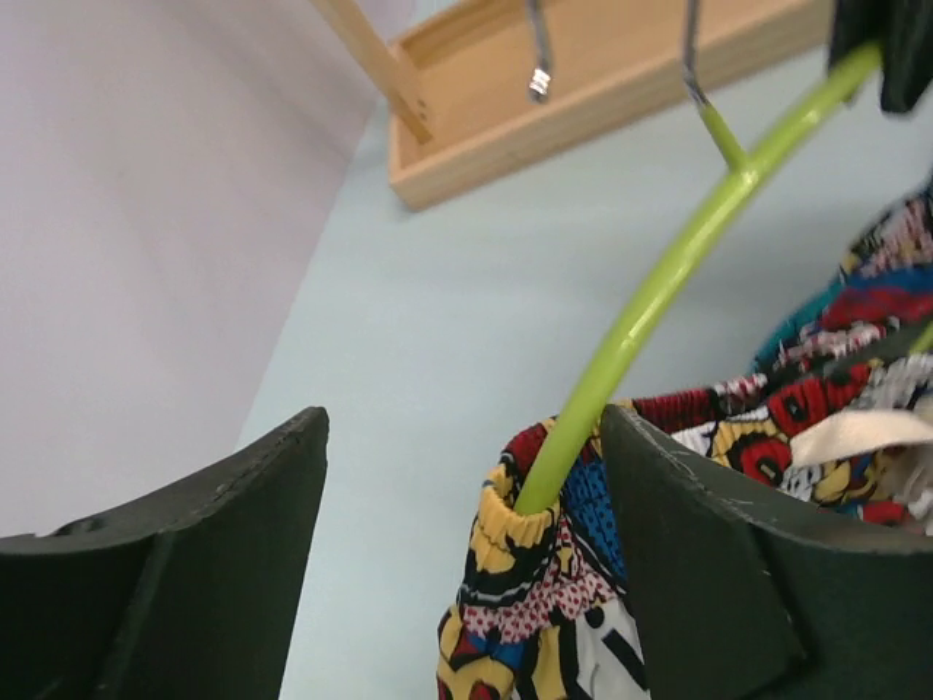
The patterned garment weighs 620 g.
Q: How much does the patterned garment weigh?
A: The patterned garment weighs 620 g.
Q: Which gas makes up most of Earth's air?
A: Nitrogen
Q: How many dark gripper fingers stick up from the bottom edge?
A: Two
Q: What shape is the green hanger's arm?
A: It is a long, rounded bar that curves gently.
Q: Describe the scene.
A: A brightly patterned garment hangs on a green hanger in front of a pale surface. Two dark gripper fingers reach in from the bottom of the view, and part of a light wooden frame is visible at the top.
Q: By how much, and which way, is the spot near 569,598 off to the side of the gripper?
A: 3.2cm right
